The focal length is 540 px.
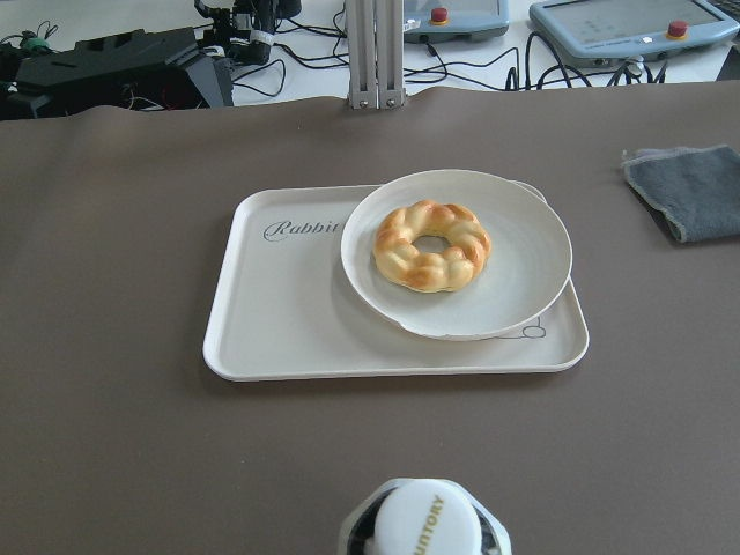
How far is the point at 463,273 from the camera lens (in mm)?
445

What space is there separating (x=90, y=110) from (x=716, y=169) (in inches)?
28.84

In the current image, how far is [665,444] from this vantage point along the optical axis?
37.3 centimetres

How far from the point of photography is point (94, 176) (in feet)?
1.979

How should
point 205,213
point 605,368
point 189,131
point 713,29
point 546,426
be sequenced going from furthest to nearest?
point 713,29 > point 189,131 > point 205,213 > point 605,368 > point 546,426

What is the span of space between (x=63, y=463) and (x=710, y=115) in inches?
28.90

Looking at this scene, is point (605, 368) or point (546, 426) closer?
point (546, 426)

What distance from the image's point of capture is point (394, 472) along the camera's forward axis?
369mm

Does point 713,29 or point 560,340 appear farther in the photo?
point 713,29

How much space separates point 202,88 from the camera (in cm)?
75.5

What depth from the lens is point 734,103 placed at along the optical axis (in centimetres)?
63.4

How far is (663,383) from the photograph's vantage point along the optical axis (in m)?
0.403

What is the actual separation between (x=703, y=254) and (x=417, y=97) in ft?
1.207

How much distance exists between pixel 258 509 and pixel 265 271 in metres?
0.213

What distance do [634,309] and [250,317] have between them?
0.323m

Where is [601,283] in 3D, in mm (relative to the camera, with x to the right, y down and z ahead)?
(201, 3, 467)

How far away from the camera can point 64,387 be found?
16.74 inches

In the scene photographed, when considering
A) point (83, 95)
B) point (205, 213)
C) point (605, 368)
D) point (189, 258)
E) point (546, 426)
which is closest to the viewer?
point (546, 426)

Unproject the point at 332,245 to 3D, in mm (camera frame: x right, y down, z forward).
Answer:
(-36, -33, 513)

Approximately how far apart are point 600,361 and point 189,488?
1.042 ft

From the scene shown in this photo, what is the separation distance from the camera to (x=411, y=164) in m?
0.589

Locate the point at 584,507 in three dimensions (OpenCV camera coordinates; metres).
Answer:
(0.139, 0.147, 0.348)

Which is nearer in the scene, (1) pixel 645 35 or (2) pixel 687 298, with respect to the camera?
(2) pixel 687 298
